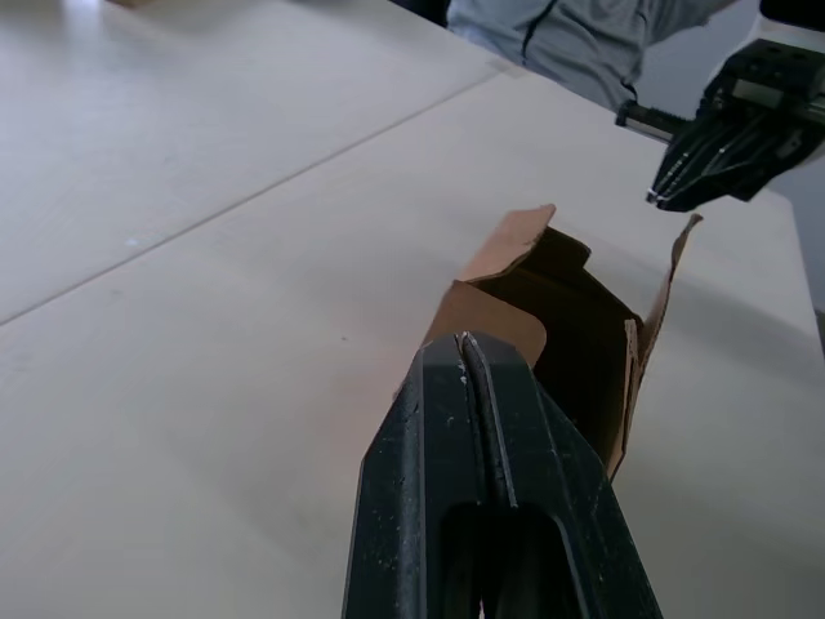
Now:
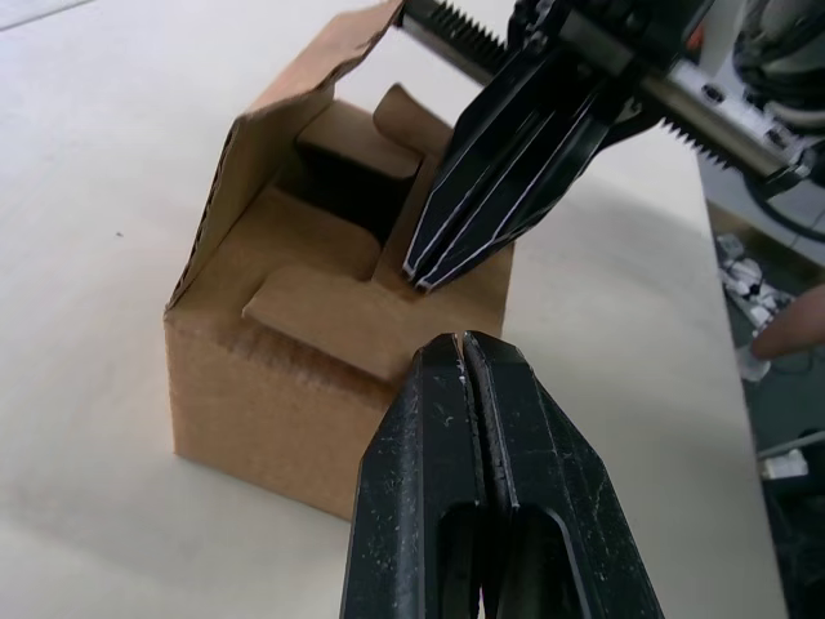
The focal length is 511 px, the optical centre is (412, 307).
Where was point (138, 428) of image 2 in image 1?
hidden
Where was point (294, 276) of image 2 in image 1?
hidden
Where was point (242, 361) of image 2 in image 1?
hidden
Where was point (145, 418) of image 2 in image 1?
hidden
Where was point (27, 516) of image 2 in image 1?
[316, 534]
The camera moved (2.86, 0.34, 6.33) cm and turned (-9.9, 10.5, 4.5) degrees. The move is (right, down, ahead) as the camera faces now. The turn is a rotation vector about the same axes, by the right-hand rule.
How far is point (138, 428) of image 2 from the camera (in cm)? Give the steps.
Match in image 1: hidden, so can't triangulate
Estimated depth ≈ 13.8 cm
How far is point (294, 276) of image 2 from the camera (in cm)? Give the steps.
Match in image 1: hidden, so can't triangulate
Estimated depth ≈ 10.3 cm
